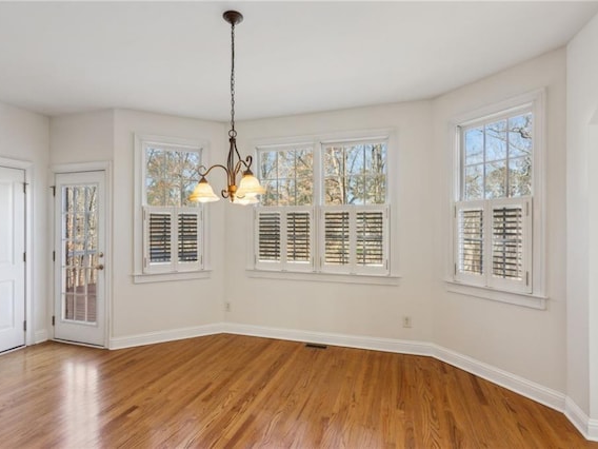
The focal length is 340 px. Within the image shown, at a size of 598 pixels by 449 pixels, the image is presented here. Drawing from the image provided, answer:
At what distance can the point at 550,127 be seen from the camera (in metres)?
2.69

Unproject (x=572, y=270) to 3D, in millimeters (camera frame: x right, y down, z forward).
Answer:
(1976, 332, 2468)

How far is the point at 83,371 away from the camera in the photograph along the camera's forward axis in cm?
326

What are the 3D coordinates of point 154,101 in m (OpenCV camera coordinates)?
(-1.60, -1.36, 3.73)

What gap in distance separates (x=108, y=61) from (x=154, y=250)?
2.10 metres

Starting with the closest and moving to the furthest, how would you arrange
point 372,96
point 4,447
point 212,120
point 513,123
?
point 4,447
point 513,123
point 372,96
point 212,120

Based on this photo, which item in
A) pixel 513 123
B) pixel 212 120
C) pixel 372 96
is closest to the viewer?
pixel 513 123

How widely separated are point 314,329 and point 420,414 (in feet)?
5.74

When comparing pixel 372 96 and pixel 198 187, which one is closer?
pixel 198 187

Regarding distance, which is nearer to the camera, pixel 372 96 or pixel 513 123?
pixel 513 123

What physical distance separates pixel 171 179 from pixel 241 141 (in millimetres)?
1013

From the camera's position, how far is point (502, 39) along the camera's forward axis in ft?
8.22

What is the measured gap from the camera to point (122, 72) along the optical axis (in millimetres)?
3027

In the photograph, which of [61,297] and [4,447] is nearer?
[4,447]

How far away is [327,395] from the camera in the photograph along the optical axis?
9.22ft

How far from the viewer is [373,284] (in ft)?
12.7

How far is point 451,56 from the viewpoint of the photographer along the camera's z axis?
109 inches

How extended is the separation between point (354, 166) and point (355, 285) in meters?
1.39

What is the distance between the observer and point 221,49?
2641 millimetres

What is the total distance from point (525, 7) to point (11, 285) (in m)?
5.41

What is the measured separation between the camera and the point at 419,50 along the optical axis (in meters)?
2.66

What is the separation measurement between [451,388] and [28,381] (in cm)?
375

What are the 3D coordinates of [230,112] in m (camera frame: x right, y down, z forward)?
(-0.83, -1.34, 4.05)
